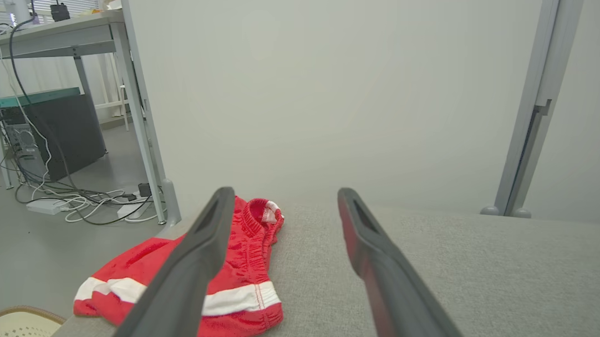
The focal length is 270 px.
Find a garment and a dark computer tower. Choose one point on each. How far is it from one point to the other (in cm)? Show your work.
Garment: pixel (243, 305), depth ≈ 23.0 cm
Dark computer tower: pixel (63, 113), depth ≈ 162.0 cm
Offset across the image ≈ 147.4 cm
Depth offset = 162.0 − 23.0 = 139.0 cm
Straight-line distance = √(offset across the image² + depth offset²) = √(147.4² + 139.0²) = 202.6 cm
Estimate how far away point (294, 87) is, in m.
0.69
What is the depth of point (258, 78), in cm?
70.2
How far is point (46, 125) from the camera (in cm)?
151.1
